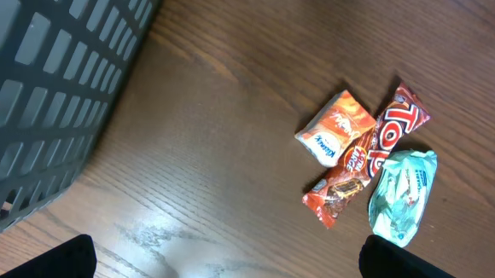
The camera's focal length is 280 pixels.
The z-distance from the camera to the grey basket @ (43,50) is 15 centimeters.
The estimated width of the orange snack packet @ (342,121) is 5 centimeters.
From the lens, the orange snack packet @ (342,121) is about 30 centimeters away.
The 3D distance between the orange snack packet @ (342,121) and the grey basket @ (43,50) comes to 27 centimeters.
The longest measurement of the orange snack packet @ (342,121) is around 7 centimeters.
